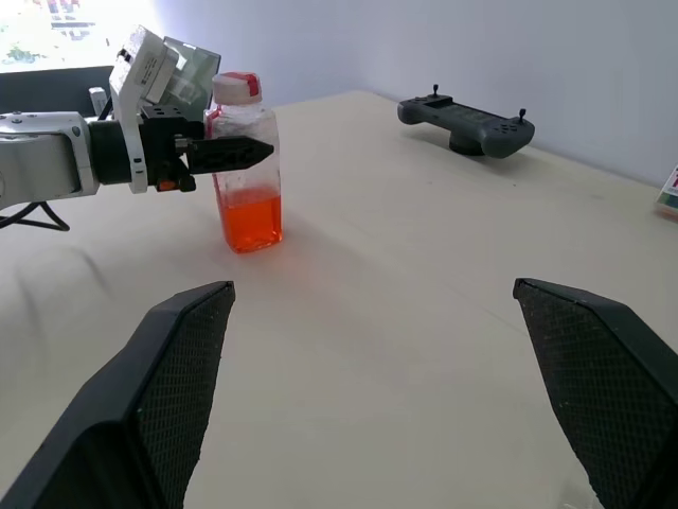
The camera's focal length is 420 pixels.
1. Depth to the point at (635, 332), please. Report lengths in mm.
That's 69 mm.
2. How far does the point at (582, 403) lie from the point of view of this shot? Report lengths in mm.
That's 76 mm.
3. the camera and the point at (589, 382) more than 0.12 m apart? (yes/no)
No
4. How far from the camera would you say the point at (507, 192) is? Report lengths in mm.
Maybe 541 mm.
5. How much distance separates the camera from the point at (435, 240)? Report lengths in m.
Close to 0.444 m.
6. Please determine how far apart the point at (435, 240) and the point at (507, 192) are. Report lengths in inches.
They're about 6.5 in apart.
